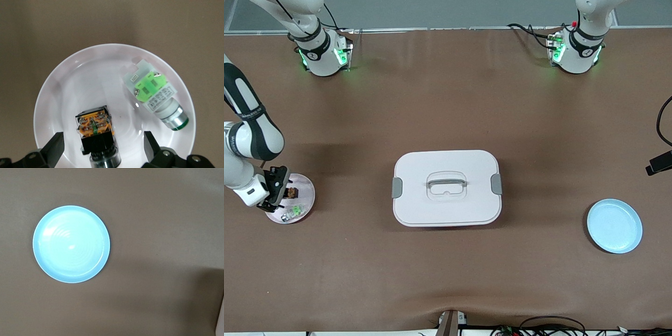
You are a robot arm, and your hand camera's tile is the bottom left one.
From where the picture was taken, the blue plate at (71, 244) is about 0.506 m away.
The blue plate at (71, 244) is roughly 0.186 m across.
